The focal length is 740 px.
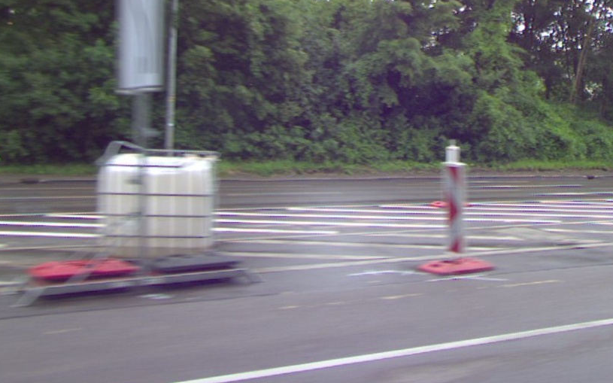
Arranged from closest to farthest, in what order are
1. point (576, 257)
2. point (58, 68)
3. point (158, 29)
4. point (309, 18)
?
point (158, 29)
point (576, 257)
point (58, 68)
point (309, 18)

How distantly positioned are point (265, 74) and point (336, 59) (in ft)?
14.8

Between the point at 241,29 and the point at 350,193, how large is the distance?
34.0 ft

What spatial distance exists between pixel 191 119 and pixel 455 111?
37.4ft

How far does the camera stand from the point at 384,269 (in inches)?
333

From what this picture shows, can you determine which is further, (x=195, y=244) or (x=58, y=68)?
(x=58, y=68)

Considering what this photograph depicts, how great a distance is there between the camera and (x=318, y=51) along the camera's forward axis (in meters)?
27.5

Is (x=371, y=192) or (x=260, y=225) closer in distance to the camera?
(x=260, y=225)

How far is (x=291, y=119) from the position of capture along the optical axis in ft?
88.4

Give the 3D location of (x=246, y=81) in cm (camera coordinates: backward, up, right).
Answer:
(-2779, 396, -222)

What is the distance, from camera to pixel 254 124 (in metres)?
26.2

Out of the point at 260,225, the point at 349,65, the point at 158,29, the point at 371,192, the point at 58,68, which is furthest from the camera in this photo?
the point at 349,65

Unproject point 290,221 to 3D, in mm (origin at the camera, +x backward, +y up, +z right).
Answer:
(-12055, -463, -234)

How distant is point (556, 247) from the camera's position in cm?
1014

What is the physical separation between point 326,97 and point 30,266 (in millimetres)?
21953

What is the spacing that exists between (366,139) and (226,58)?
6.00 m

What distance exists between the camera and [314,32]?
2855cm

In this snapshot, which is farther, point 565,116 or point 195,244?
point 565,116

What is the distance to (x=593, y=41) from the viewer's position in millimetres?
42491

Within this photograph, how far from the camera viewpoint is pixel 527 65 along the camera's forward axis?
38008mm

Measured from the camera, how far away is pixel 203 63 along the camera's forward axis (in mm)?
24448

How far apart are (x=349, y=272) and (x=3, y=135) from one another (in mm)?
13835

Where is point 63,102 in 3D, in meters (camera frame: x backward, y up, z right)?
(-22.32, 2.52, -7.09)
